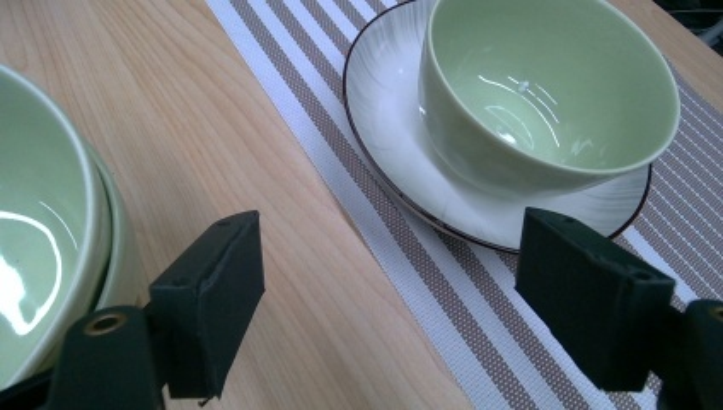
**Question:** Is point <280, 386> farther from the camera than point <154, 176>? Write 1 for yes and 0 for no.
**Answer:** 0

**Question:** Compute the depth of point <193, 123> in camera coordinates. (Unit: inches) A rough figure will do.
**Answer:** 8 in.

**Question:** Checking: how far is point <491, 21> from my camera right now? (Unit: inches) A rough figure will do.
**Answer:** 8 in.

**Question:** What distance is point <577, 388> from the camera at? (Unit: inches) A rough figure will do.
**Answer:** 7 in.

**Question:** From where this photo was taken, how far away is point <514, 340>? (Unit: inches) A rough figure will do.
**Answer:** 7 in.

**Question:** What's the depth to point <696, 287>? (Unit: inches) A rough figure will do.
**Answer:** 8 in.

